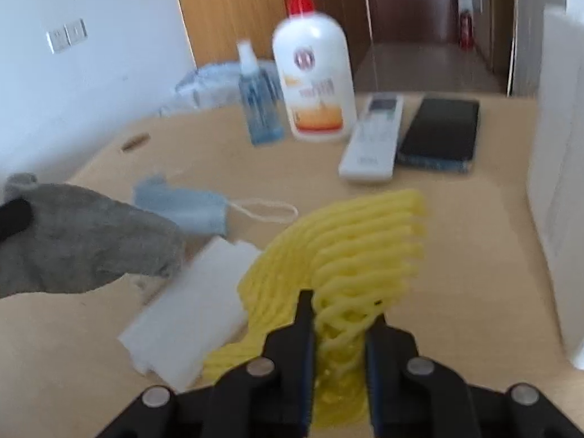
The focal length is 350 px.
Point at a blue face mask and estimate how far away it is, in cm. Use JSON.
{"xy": [198, 211], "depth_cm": 27.3}
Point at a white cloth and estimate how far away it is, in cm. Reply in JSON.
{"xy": [195, 315], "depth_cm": 21.3}
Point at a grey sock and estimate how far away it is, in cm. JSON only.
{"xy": [83, 239], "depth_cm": 14.7}
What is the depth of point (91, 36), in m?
0.97
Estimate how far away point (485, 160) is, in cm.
32.4
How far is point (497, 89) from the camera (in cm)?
233.5
